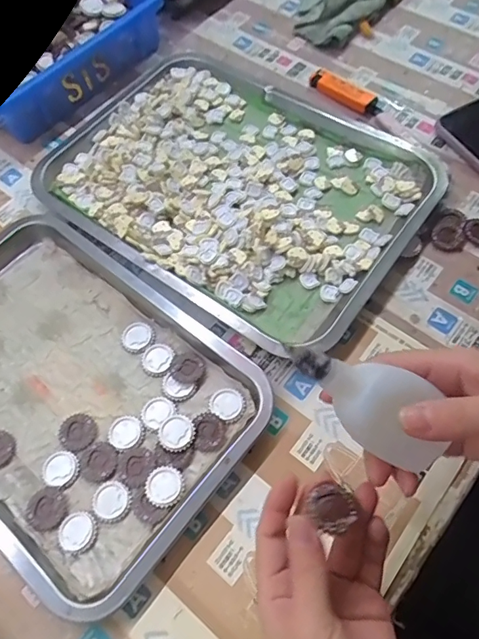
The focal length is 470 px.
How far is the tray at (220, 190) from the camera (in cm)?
46.3
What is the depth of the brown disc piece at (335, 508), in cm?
24.9
